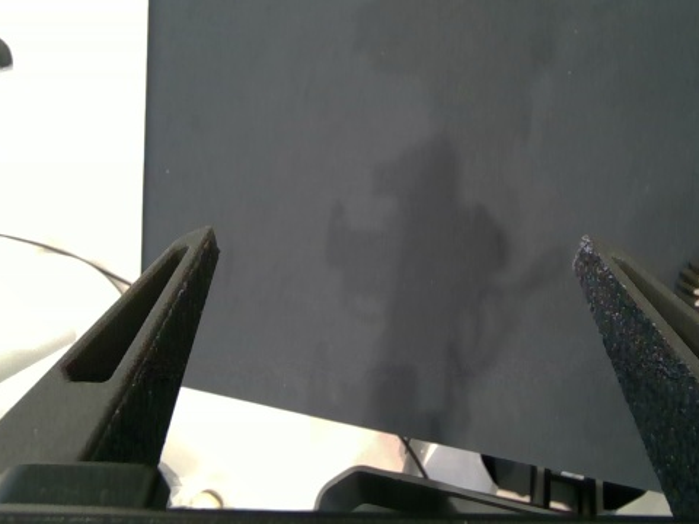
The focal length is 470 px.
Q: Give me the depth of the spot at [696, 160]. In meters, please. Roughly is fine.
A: roughly 0.31 m
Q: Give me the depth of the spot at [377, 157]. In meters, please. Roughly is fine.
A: roughly 0.35 m
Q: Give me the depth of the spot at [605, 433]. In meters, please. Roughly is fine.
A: roughly 0.37 m
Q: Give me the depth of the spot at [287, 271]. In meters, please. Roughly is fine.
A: roughly 0.38 m
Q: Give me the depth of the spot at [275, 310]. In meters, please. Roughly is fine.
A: roughly 0.39 m
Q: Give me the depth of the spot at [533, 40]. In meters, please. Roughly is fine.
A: roughly 0.31 m
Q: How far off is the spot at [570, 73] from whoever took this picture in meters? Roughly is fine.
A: roughly 0.31 m
